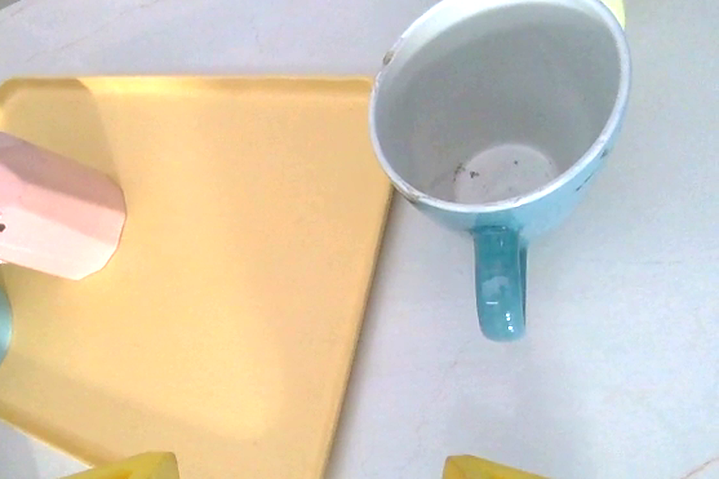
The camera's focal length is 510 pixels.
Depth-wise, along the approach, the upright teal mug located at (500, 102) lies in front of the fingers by 17 centimeters.
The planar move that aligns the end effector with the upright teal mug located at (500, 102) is 8 centimeters to the right and 5 centimeters up.
